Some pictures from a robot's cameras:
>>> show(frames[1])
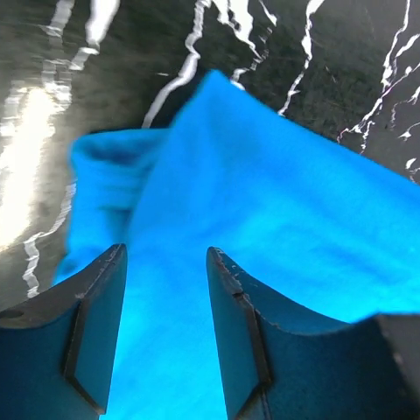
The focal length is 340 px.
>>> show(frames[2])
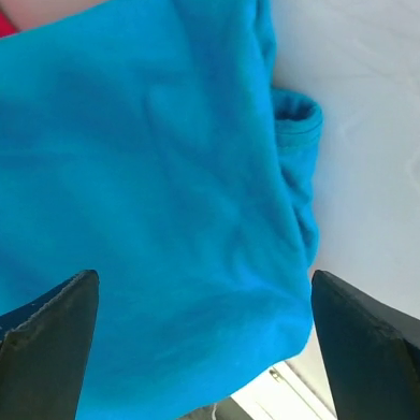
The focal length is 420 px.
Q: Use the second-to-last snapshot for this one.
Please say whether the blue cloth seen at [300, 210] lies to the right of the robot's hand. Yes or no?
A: yes
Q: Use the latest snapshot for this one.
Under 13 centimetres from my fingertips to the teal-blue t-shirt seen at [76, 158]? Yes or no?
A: yes
